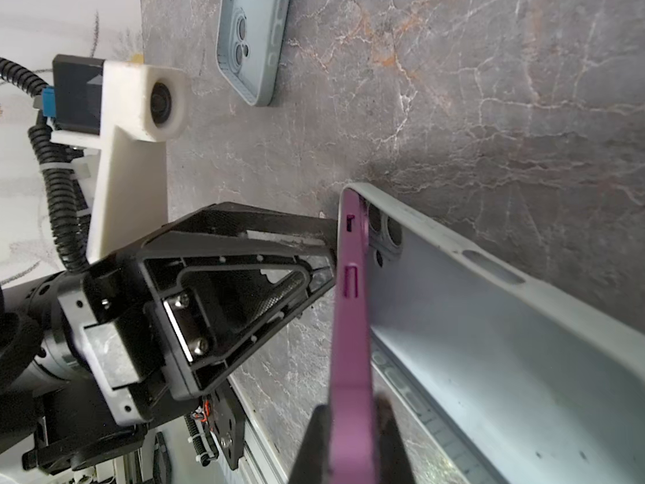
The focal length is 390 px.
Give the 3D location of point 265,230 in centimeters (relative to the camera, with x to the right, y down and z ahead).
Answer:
(-2.9, -0.7, 21.2)

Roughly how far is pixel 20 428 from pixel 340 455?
249mm

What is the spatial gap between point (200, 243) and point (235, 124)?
169 mm

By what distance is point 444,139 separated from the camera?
5.75 inches

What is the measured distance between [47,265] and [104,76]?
1.914 ft

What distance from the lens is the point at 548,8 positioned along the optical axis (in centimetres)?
10.7

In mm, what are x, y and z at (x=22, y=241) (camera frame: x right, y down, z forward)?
(-433, -4, 608)

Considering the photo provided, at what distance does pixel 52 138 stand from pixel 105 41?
48.2 cm

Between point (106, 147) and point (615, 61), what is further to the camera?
point (106, 147)

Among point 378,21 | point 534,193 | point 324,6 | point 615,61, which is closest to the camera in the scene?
point 615,61

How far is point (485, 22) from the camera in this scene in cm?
12.4

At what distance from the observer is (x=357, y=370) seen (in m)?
0.080

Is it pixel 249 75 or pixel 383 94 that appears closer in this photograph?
pixel 383 94

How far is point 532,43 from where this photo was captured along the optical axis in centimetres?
11.2

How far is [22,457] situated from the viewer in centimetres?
34.6

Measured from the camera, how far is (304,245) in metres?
0.173

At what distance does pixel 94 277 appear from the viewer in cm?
17.3

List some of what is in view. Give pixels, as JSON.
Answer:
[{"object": "pale grey-blue phone case", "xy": [532, 352]}]
